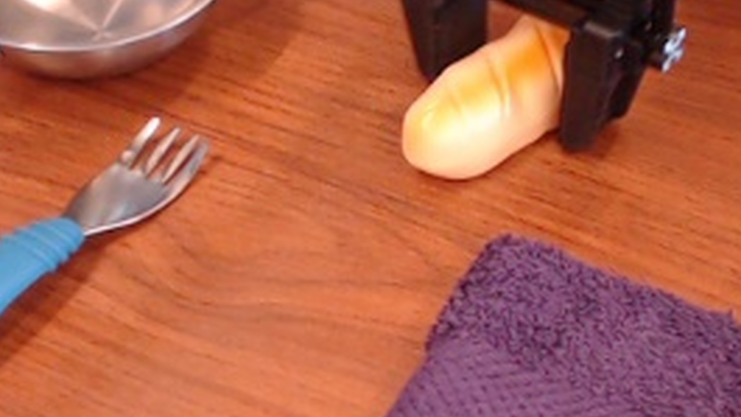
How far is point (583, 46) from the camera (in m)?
0.48
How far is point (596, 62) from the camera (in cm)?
48.2
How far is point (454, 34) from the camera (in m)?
0.54
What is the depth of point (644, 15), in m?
0.48
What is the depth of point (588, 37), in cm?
47.8
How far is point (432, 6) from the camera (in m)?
0.52
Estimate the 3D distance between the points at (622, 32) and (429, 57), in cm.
7.7
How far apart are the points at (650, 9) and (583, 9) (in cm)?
2.3
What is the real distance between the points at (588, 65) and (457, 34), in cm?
6.7
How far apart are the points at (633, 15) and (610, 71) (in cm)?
1.7
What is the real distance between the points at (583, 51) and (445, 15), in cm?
6.1
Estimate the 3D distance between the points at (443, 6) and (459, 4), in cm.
0.9
